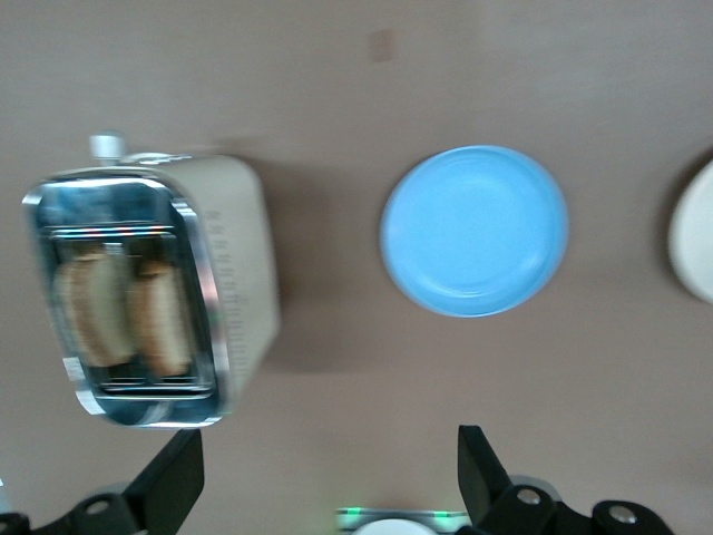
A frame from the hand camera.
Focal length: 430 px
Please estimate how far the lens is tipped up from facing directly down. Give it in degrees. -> 19
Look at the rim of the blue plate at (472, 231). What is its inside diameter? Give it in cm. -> 18.9
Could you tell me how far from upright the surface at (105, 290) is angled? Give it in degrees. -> 2
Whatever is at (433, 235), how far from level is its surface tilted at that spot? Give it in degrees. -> 3
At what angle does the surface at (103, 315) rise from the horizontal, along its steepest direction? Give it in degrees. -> 87
